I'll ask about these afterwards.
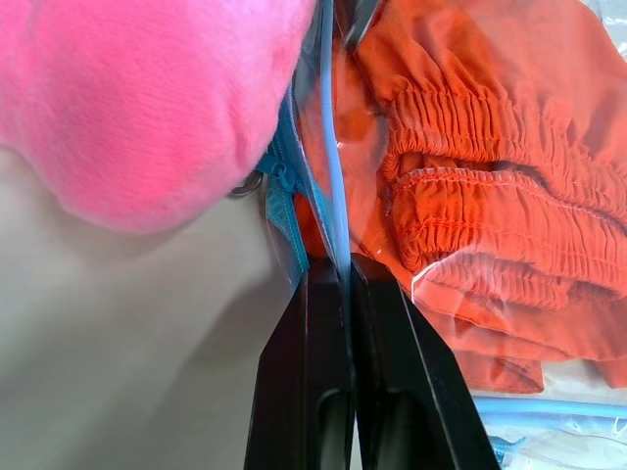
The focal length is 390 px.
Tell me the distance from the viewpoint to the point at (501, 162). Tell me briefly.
Approximately 4.5 inches.
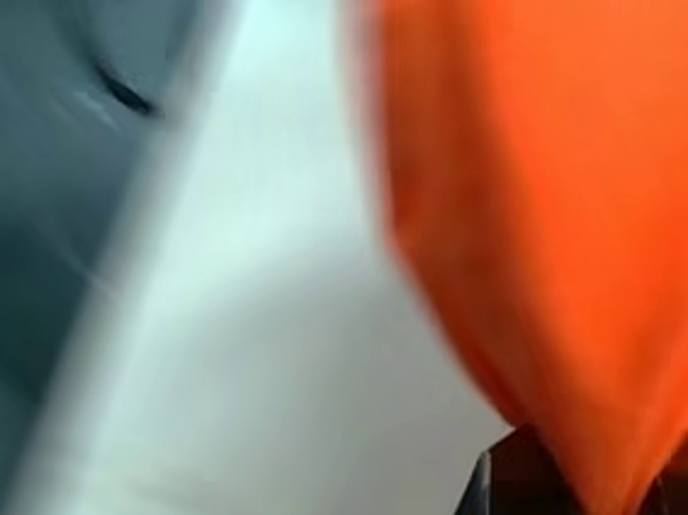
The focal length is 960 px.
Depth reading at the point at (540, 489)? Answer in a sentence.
I'd estimate 2.7 inches.
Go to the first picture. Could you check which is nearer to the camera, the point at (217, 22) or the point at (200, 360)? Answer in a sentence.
The point at (217, 22) is in front.
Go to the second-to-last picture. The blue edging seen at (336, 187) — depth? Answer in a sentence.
Its depth is about 3.7 inches.
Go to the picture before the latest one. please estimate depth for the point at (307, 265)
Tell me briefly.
Somewhere near 3.8 inches.
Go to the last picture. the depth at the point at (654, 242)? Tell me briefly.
Close to 3.2 inches.
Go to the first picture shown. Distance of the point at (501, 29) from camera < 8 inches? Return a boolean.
true
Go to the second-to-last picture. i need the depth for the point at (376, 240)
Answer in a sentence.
It's roughly 4.2 inches from the lens.
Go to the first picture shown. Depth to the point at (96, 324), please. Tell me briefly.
Somewhere near 3.6 inches.
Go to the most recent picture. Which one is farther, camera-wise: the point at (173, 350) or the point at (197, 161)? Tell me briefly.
Looks like the point at (197, 161).
